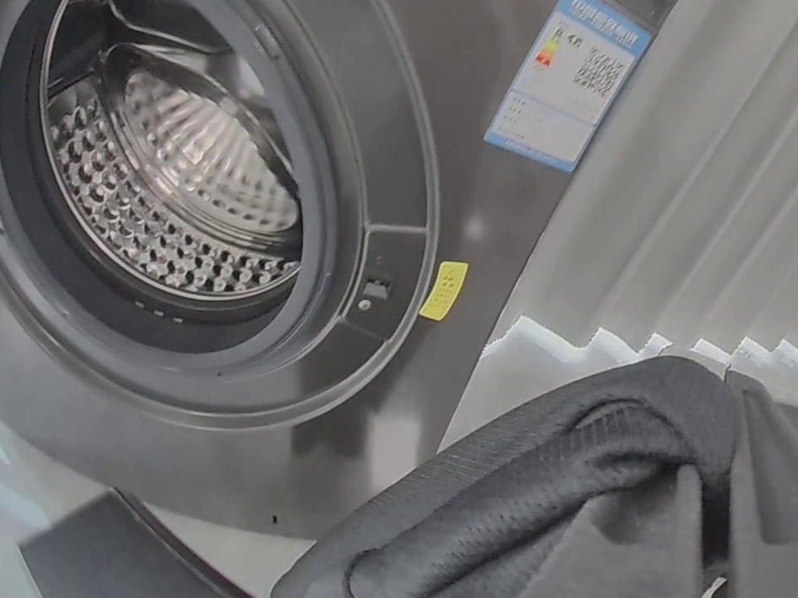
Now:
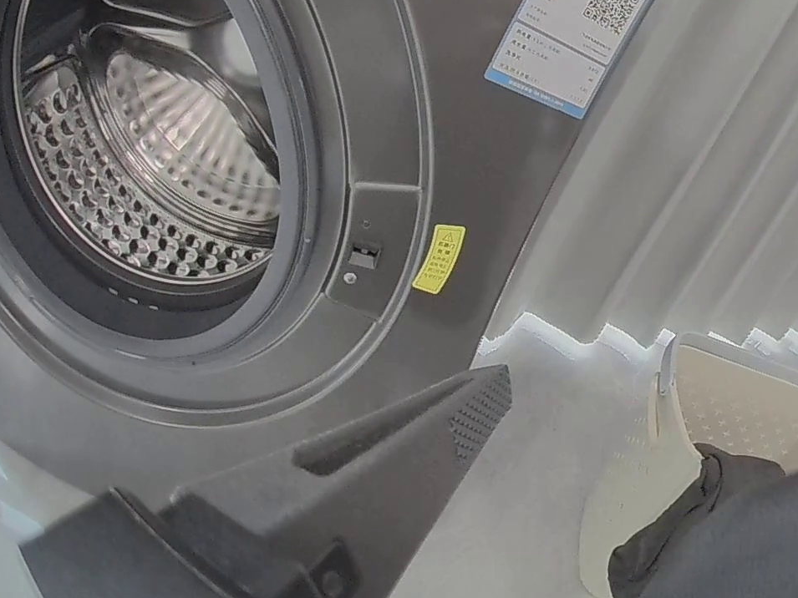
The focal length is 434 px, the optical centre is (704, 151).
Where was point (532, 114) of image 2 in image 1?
[527, 169]
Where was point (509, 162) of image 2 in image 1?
[507, 209]
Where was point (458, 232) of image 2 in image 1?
[461, 268]
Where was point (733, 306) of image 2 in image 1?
[724, 314]
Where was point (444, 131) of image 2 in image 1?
[449, 183]
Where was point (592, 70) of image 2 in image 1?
[581, 130]
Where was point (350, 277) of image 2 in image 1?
[364, 304]
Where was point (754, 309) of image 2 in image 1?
[745, 318]
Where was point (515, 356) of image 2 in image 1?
[512, 360]
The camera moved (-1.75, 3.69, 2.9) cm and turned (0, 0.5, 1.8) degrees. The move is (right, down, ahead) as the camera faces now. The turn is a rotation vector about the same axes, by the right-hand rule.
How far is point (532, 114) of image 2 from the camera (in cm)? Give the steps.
Same point in image 1: (527, 169)
Lens distortion: small
Corrected for the turn = (527, 169) rotated by (0, -0.5, -1.8) degrees = (523, 175)
Parallax in y = 175 - 114 = 61 px
Pixels from centre = 175 - 151 = 24 px
Depth = (focal length * move down - pixels from centre * move ahead) / parallax = (434 * 3.69 - 24 * 2.9) / 61 = (1601.46 - 69.6) / 61 = 1531.86 / 61 = 25.1 cm
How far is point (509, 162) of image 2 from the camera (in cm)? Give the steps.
Same point in image 1: (507, 209)
Lens distortion: too large to triangulate
Depth ≈ 24.9 cm
